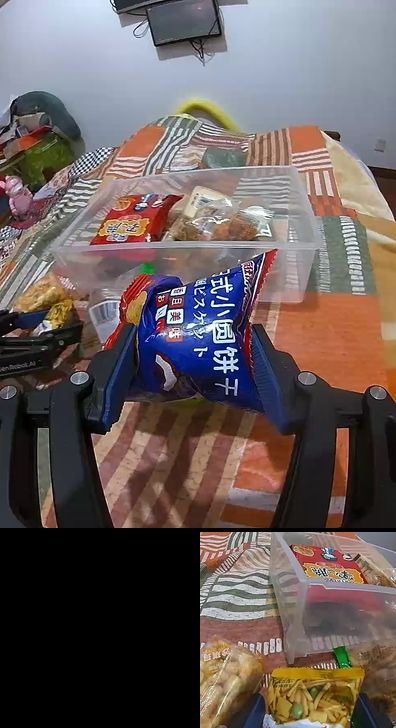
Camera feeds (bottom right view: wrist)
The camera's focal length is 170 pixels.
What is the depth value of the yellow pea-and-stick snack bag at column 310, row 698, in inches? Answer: 3.6 in
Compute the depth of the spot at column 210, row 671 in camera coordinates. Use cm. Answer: 10.0 cm
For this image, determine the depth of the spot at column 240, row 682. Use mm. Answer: 99 mm
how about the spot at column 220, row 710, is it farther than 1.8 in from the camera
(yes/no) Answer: Yes
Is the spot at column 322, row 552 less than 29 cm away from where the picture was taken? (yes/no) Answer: Yes
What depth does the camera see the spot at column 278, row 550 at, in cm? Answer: 15.4 cm
